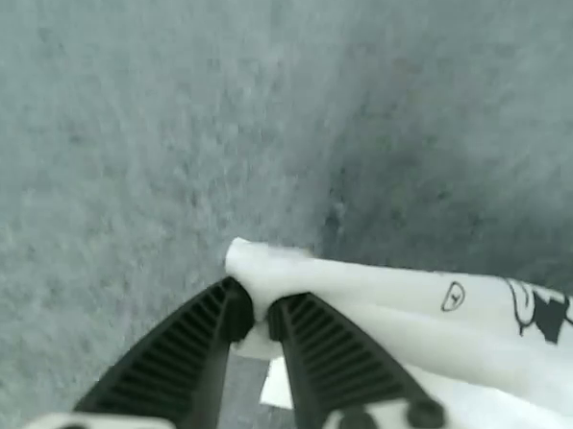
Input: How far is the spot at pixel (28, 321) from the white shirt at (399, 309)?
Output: 24.4 cm
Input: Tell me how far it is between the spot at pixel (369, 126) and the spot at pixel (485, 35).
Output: 11.0 cm
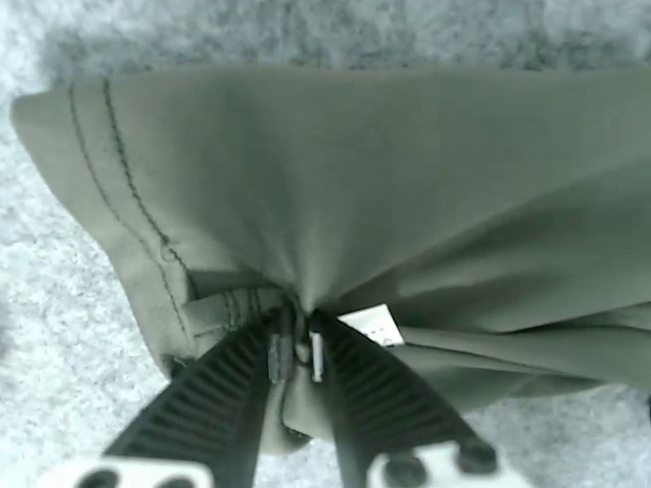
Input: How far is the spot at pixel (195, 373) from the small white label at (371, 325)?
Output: 5.9 cm
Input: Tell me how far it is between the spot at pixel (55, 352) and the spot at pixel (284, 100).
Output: 11.0 cm
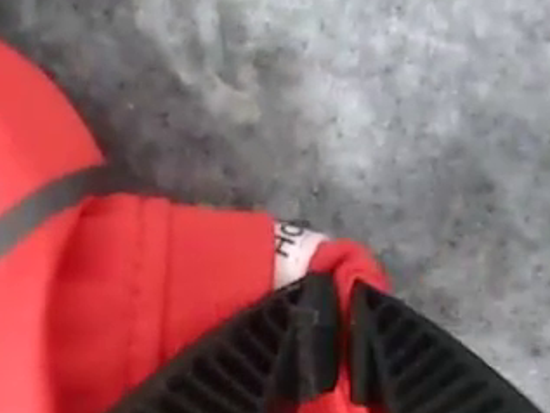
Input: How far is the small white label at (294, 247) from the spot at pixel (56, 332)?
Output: 3.7 cm
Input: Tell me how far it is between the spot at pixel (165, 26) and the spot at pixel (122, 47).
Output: 0.7 cm
